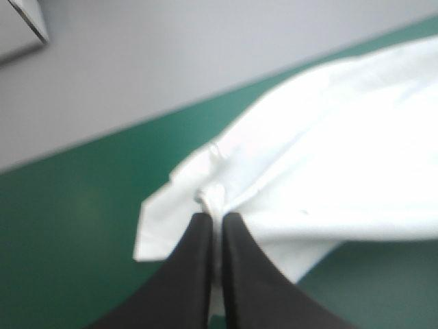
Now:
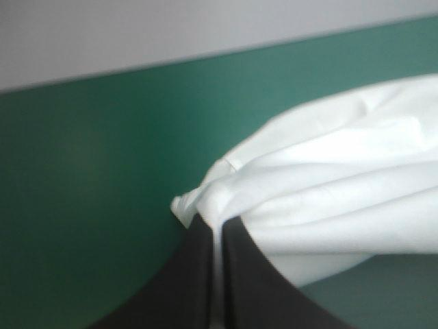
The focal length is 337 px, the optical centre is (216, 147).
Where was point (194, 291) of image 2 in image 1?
on the gripper
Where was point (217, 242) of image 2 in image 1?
moved
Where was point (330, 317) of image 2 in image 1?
on the gripper
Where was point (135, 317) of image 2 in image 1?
on the gripper
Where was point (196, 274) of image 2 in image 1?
on the gripper
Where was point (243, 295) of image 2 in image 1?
on the gripper
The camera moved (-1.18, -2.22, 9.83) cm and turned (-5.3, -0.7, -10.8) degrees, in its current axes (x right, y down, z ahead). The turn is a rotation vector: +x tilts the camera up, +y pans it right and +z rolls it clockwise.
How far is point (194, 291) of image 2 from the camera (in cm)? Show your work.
In image 1: it moves with the camera, so can't triangulate
Depth by eye ≈ 7.1 cm
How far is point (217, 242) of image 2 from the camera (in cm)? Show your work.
In image 1: it moved, so can't triangulate
Depth by eye ≈ 10.5 cm
